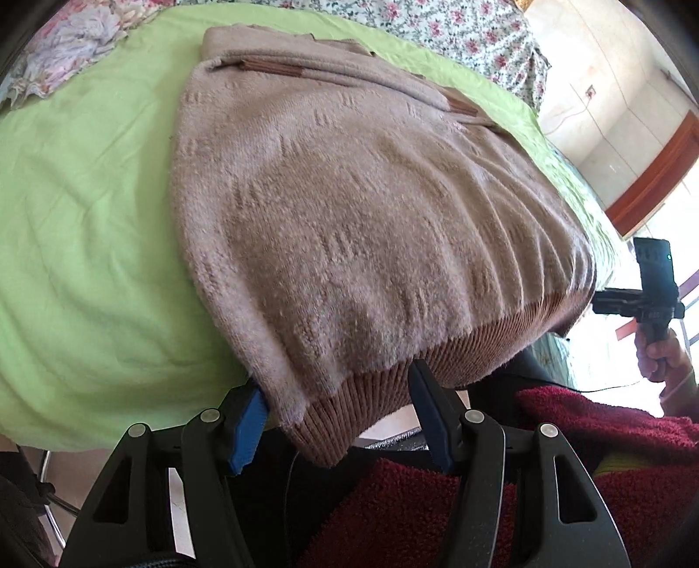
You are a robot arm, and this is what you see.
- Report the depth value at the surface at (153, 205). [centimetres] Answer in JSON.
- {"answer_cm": 9.9}
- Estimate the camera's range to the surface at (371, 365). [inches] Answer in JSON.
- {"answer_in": 4.3}
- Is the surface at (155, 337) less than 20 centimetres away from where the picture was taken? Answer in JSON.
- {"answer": true}
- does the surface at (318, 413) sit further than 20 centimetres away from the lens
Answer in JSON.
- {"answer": false}
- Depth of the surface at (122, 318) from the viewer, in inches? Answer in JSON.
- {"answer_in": 3.2}
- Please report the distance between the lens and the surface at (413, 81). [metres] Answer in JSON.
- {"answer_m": 0.287}
